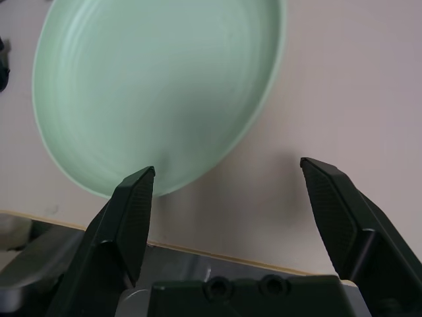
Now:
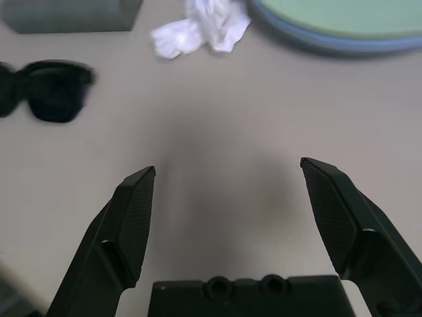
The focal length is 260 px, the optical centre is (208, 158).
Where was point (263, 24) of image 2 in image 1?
out of view
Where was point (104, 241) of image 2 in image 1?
on the gripper
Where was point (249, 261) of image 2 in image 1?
[163, 112]
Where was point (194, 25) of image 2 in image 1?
out of view
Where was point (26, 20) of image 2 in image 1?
out of view
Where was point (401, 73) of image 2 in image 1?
out of view
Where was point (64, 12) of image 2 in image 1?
out of view
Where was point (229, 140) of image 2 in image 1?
[124, 34]
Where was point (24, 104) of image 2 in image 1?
out of view
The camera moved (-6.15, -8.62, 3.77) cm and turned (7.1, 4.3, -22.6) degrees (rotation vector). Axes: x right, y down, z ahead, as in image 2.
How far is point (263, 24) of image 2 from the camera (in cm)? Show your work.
Same point in image 1: out of view, so can't triangulate
Depth ≈ 21.1 cm
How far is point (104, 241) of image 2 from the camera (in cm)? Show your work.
Same point in image 1: it moves with the camera, so can't triangulate
Depth ≈ 7.9 cm
